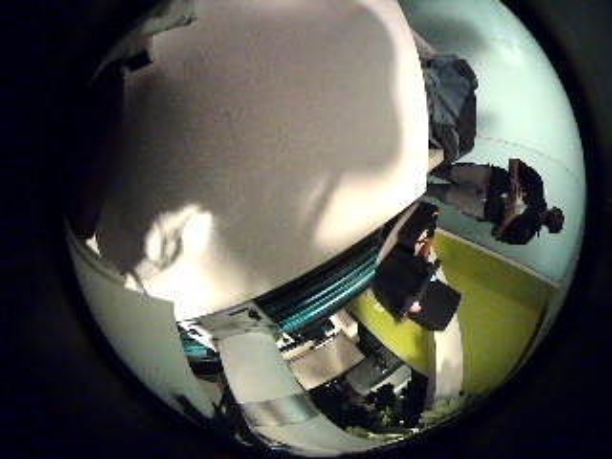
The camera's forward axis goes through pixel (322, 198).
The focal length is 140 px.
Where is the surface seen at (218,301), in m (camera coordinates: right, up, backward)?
(-0.090, -0.091, -0.085)

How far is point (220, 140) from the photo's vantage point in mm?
67

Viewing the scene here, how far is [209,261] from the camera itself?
0.08 metres

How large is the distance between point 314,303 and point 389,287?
0.68 m

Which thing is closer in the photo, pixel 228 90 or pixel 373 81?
pixel 228 90

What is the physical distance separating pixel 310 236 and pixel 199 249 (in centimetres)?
8.6

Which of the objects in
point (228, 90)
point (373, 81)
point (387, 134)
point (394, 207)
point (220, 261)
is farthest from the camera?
point (394, 207)

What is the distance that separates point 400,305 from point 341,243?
0.76m

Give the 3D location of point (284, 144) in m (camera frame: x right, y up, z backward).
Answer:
(-0.026, 0.033, -0.088)

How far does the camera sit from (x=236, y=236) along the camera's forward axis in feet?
0.28

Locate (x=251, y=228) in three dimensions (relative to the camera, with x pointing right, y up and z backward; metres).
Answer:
(-0.050, -0.023, -0.090)

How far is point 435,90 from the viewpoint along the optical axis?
0.57m

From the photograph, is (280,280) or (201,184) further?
(280,280)

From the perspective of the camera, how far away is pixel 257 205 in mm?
89

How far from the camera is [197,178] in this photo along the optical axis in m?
0.07

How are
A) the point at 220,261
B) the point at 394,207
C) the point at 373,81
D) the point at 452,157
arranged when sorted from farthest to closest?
1. the point at 452,157
2. the point at 394,207
3. the point at 373,81
4. the point at 220,261

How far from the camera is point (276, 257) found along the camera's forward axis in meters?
0.11

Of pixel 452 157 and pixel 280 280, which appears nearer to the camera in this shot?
pixel 280 280

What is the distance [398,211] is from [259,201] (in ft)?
0.62

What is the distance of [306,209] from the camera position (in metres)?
0.11

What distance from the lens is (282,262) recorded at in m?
0.11

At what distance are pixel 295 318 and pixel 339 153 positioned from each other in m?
0.28

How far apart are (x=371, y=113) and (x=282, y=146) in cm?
9.2
